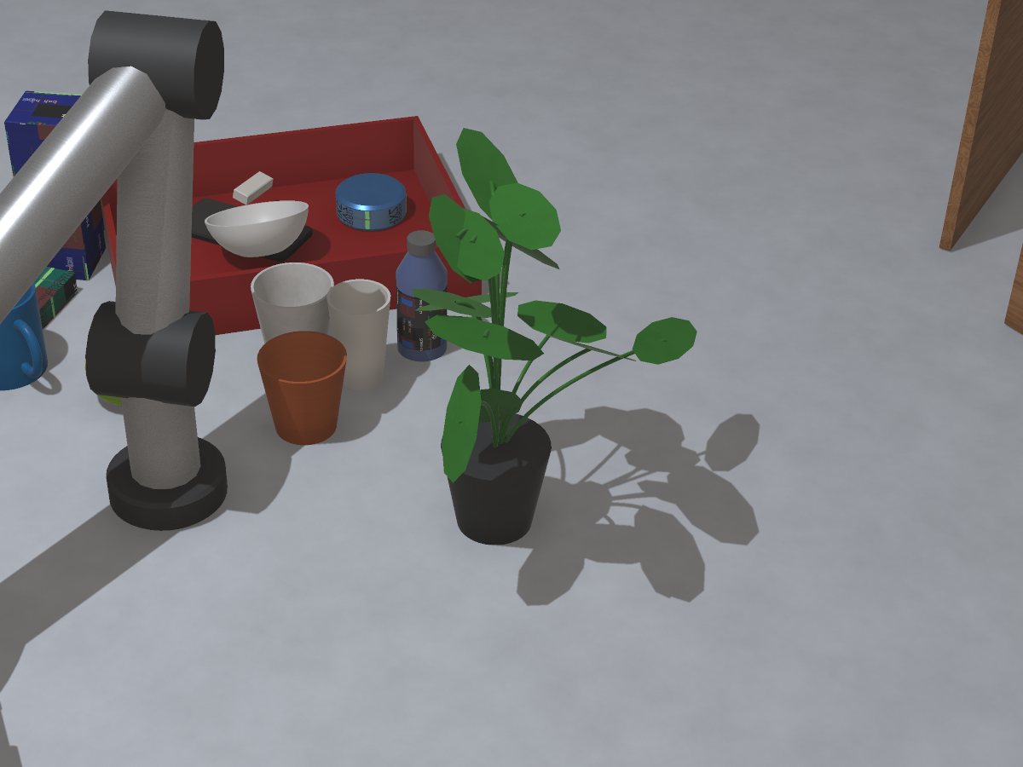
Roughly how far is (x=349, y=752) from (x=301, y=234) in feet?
2.61

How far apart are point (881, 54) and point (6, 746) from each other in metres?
1.63

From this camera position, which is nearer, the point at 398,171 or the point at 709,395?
the point at 709,395

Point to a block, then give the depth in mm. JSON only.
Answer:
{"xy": [252, 187], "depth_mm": 2105}

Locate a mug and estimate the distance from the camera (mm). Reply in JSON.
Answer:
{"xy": [22, 344], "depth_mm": 1850}

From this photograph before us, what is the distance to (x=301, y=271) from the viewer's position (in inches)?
75.24

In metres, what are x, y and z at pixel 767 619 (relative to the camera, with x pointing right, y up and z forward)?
(0.234, -0.216, 1.625)

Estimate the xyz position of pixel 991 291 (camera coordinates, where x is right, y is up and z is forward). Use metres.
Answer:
(0.558, 0.107, 2.066)

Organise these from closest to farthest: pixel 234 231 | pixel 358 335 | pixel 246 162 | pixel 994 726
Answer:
1. pixel 994 726
2. pixel 358 335
3. pixel 234 231
4. pixel 246 162

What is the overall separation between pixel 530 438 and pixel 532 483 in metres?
0.05

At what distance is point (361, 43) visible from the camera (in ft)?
8.32

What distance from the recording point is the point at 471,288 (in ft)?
6.63

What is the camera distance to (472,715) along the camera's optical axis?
59.97 inches

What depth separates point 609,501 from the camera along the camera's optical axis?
1752 millimetres

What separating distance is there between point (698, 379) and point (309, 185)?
0.59 m

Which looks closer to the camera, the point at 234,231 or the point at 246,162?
the point at 234,231

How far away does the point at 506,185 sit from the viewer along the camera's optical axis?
1.52 metres

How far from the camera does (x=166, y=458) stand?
5.496 feet

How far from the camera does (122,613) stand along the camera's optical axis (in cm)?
161.2
